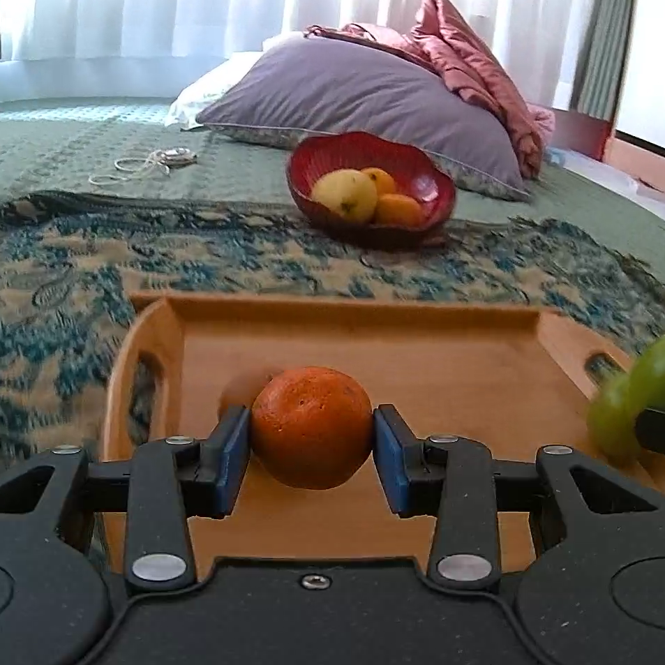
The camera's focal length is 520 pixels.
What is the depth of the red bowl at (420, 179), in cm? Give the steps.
Physical size ≈ 20.9 cm
Opposite edges: (286, 166), (450, 214)
Size in the image = √((450 - 286)² + (214 - 166)²) = 171 px
Distance = focal length · physical size / size in the image = 520 · 20.9 / 171 = 63.6 cm
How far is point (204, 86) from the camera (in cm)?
112.9
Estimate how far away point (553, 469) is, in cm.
8.6
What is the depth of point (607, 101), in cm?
158.3
